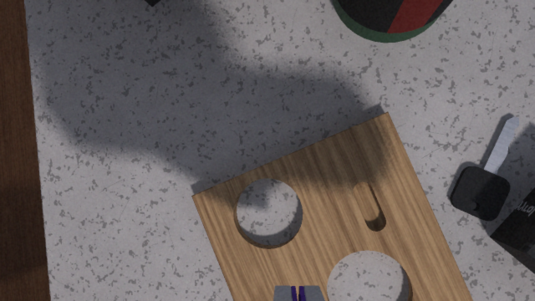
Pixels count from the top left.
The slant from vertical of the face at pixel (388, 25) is 0 degrees.
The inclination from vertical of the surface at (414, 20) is 0 degrees.
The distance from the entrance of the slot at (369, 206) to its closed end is 0.7 centimeters.
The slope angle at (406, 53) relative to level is 0 degrees.
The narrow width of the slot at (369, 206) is 0.9 centimeters.
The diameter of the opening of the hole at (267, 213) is 3.4 centimeters.
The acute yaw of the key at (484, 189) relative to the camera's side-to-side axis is 66 degrees.
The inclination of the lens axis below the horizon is 82 degrees.
